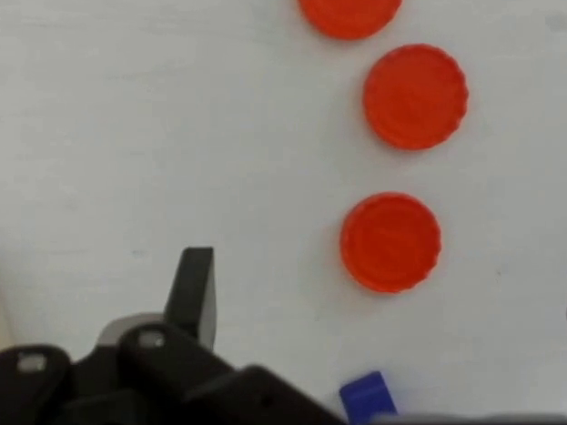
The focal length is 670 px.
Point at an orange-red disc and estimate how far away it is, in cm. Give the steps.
Position in the image: (416, 95)
Opposite edges: (377, 134), (452, 59)
Size in the image = √((452 - 377)² + (134 - 59)²) = 106 px
Physical size ≈ 3.2 cm
Distance from the camera = focal length · physical size / size in the image = 670 · 3.2 / 106 = 20.2 cm
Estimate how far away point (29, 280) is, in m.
0.204
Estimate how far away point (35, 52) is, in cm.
19.4
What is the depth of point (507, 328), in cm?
22.3
